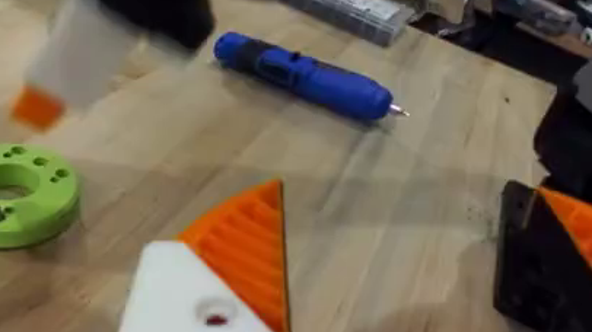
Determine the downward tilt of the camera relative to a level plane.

~34°

